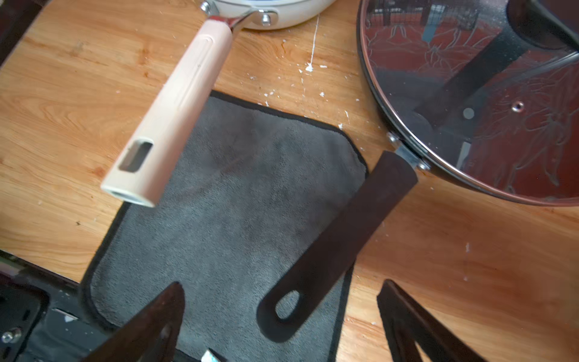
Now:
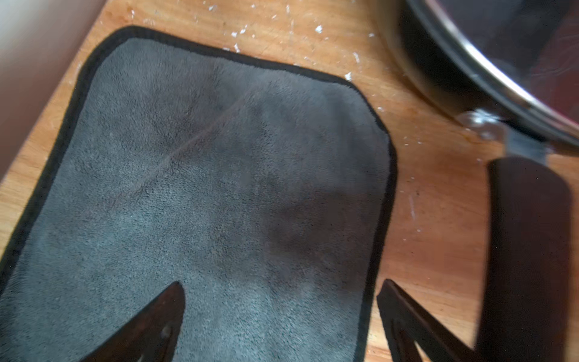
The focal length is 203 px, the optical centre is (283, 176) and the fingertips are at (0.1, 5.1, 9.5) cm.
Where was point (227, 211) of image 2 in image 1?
[254, 210]
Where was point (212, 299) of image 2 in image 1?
[239, 269]
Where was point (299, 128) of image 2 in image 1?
[305, 158]
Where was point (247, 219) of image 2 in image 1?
[267, 216]
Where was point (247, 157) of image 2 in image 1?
[269, 175]
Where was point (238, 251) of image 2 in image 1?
[259, 238]
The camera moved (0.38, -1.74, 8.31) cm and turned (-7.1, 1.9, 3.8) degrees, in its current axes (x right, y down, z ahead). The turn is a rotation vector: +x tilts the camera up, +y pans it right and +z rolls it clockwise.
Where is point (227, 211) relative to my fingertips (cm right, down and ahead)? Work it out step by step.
Match in image 1: (254, 210)
Lens distortion: small, but non-square pixels can throw off triangulation
Depth by eye: about 17.0 cm
Right of the camera: about -4.6 cm
Down from the camera: about 2.7 cm
Offset = (right, down, depth) - fingertips = (-4.6, 2.7, 17.0) - (0.1, 5.1, 9.5) = (-4.7, -2.4, 7.5) cm
If I closed now, would that point be between the fingertips? no
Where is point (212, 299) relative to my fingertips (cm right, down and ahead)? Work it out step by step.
Match in image 1: (239, 269)
Lens distortion: small
Without the rotation = (239, 269) rotated by (7.1, -1.9, -3.8) degrees = (239, 243)
Parallax in y = 243 - 299 = -56 px
Pixels from centre = 243 - 176 = 67 px
Depth = (focal length * move down - pixels from centre * move ahead) / parallax = (203 * (-1.74) - 67 * 8.31) / (-56) = (-353.22 - 556.77) / (-56) = -909.99 / (-56) = 16.2 cm
Right of the camera: about -5.7 cm
Down from the camera: about 9.2 cm
Offset = (right, down, depth) - fingertips = (-5.7, 9.2, 16.2) - (0.1, 5.1, 9.5) = (-5.8, 4.1, 6.7) cm
If I closed now, would that point be between the fingertips? no
